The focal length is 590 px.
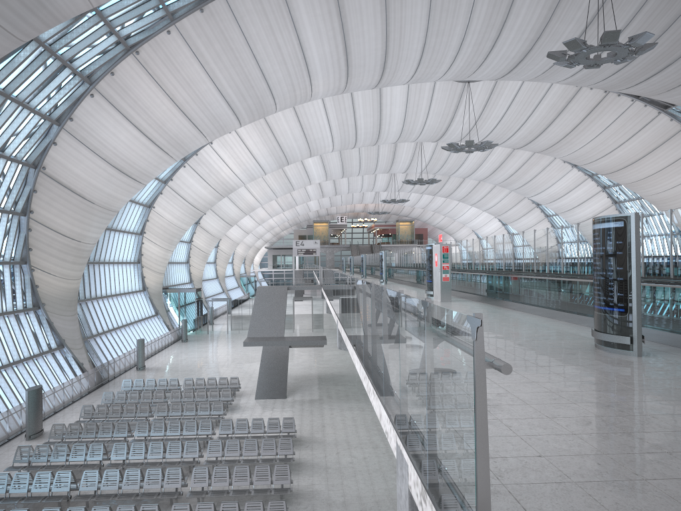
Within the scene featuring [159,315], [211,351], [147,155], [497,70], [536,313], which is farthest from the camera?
[159,315]

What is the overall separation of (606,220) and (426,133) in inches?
1682

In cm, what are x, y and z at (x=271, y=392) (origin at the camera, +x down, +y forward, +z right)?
(645, 2770, -323)

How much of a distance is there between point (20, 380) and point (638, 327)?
24575mm

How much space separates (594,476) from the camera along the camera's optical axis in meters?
3.48

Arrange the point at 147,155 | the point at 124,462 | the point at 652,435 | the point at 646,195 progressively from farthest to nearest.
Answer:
the point at 646,195
the point at 147,155
the point at 124,462
the point at 652,435

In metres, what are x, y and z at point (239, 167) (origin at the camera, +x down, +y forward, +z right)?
(-6.97, 46.62, -8.02)

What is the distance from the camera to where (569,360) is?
744cm

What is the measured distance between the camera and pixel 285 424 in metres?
20.4

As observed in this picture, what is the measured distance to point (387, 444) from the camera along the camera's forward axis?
795 inches

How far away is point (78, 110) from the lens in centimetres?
2554

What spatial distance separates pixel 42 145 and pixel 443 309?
88.4ft

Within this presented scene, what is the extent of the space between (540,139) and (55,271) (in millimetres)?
38295

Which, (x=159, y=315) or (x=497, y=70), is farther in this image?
(x=159, y=315)

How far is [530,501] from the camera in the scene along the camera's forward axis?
3126 mm

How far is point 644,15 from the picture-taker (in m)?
27.7

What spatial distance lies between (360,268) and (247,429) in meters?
43.0

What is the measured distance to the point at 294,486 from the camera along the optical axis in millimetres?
16561

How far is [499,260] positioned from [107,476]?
567 inches

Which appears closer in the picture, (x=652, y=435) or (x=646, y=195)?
(x=652, y=435)

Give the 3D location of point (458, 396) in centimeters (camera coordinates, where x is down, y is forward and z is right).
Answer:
(61, 256, 51)

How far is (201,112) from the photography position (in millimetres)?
28893

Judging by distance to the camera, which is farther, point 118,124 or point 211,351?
point 211,351
